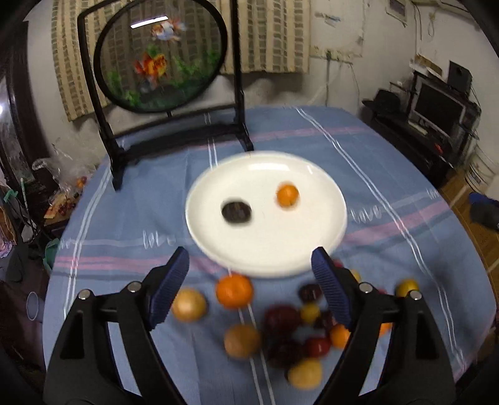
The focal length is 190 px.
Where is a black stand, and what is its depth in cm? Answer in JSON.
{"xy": [162, 56], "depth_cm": 28.9}
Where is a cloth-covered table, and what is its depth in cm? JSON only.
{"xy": [389, 162], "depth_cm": 39.0}
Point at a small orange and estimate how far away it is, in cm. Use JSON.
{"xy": [287, 195], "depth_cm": 29.5}
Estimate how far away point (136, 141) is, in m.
0.52
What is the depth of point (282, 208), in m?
0.31
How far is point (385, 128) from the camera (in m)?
0.94
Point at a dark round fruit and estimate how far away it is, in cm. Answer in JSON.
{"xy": [236, 211], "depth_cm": 28.6}
